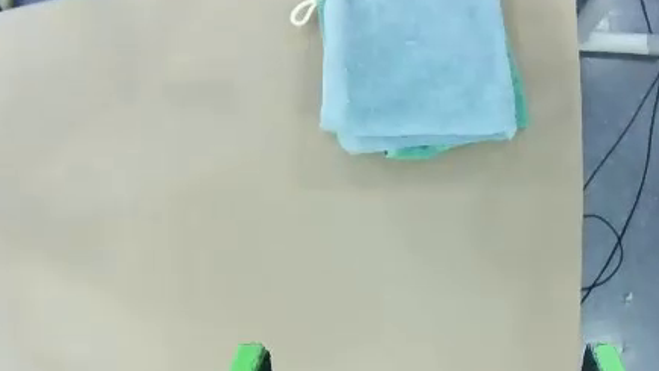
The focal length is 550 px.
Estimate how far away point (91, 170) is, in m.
0.562
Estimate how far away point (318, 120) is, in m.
0.552
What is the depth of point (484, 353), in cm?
53.2
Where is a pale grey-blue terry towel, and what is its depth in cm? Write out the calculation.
Pixel: (415, 56)
Edge pixels: (325, 68), (505, 45)
Size in the image = sqrt((505 - 325)^2 + (68 - 45)^2) = 181 px
Actual size ≈ 17.7 cm
Depth = focal length * actual size / size in the image = 550 * 17.7 / 181 = 53.8 cm
